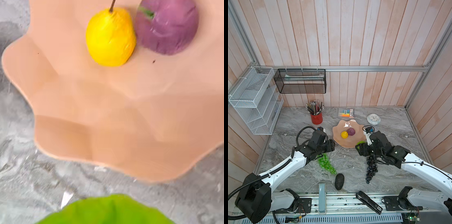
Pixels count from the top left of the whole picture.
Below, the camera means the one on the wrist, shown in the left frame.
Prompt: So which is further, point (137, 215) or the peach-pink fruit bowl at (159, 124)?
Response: peach-pink fruit bowl at (159, 124)

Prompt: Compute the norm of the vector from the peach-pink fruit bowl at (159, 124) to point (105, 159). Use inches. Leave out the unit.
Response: 2.5

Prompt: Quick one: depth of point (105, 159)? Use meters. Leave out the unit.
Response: 0.223

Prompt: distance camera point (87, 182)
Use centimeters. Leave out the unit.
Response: 27.2

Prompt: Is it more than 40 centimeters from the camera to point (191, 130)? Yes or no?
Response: No.

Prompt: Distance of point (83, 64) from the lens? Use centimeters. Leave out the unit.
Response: 30.0

